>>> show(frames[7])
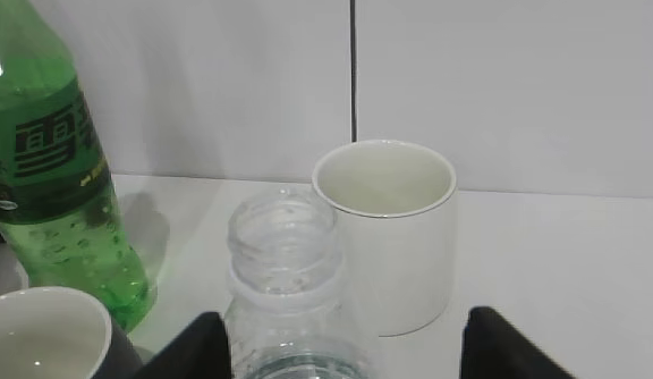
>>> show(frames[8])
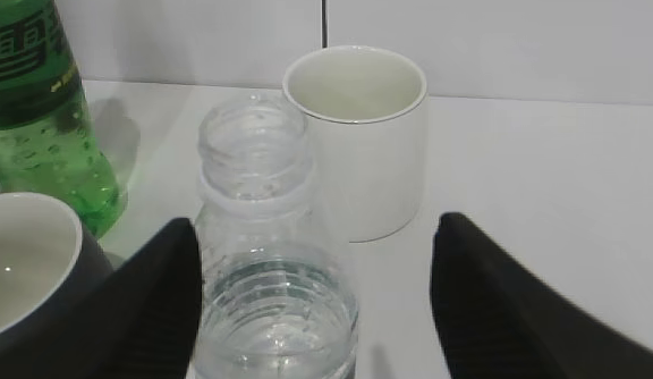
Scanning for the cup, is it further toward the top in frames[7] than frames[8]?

no

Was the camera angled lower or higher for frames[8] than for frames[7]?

lower

